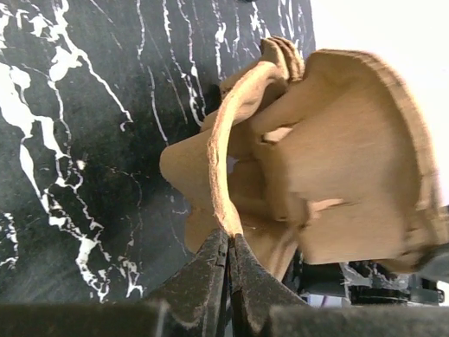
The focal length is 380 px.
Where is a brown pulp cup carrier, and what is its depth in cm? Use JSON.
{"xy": [324, 188], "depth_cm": 15.7}
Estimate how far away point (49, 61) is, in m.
0.16
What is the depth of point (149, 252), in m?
0.22
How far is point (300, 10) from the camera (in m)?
0.51
